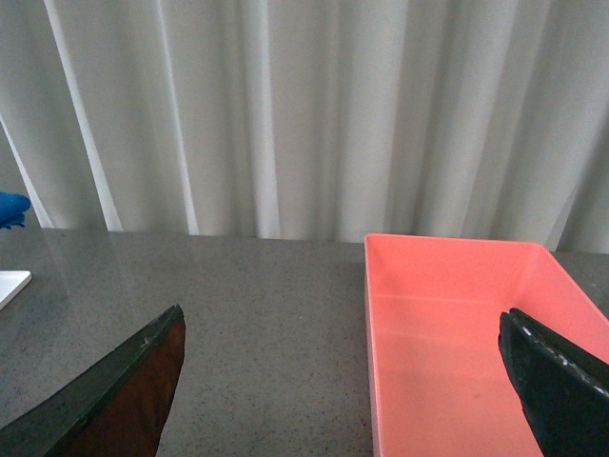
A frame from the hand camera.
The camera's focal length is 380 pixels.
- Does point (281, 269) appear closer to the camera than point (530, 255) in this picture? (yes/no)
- No.
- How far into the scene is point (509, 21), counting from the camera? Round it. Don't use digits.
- Twenty inches.
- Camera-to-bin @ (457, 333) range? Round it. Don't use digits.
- Twenty inches.
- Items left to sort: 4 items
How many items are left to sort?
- 4 items left
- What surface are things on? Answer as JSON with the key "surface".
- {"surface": "dark grey tabletop"}
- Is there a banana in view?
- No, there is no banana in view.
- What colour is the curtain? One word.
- Grey
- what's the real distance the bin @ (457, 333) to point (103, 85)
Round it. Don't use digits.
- Twenty-six inches.
